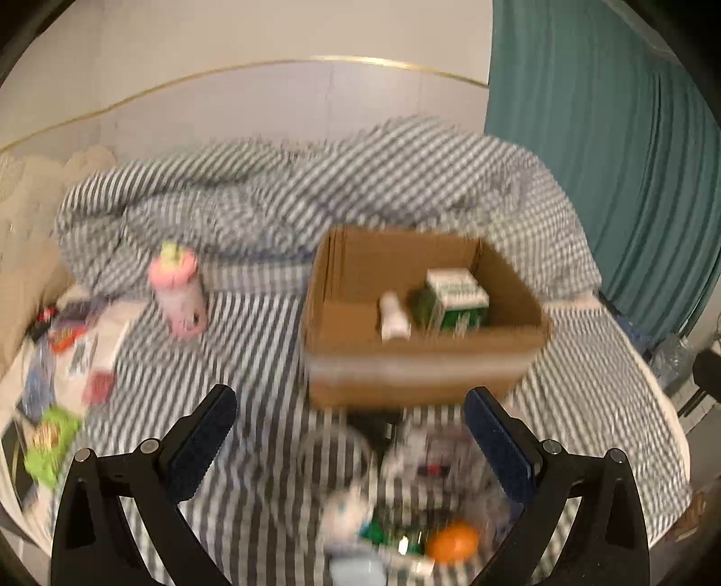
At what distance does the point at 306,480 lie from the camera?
10.41 inches

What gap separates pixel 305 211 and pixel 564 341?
570mm

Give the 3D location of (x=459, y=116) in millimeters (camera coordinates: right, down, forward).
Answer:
(506, -885, 992)

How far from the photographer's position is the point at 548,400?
343 millimetres

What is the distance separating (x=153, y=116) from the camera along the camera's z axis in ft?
2.92

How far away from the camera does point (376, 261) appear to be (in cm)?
43.4

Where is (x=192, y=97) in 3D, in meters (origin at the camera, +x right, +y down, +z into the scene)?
(-0.761, -1.003, 0.875)

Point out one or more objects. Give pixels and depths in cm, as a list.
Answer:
- small white bottle [393, 316]: 42.5 cm
- rumpled checked duvet [316, 189]: 40.4 cm
- grey-and-white striped sheet [253, 343]: 42.1 cm
- green-and-white carton [455, 302]: 37.4 cm
- cardboard box [424, 356]: 25.2 cm

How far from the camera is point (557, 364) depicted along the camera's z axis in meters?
0.41

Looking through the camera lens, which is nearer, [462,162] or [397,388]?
[397,388]

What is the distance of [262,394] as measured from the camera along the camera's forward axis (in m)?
0.34

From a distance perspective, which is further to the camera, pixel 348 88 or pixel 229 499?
pixel 348 88

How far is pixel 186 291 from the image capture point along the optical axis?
0.38 meters

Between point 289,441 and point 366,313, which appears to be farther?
point 366,313

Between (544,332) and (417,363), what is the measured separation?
0.15m

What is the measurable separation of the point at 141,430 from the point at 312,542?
10.60 inches

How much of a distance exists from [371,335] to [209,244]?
0.33 m

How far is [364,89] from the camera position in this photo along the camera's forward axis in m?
0.93
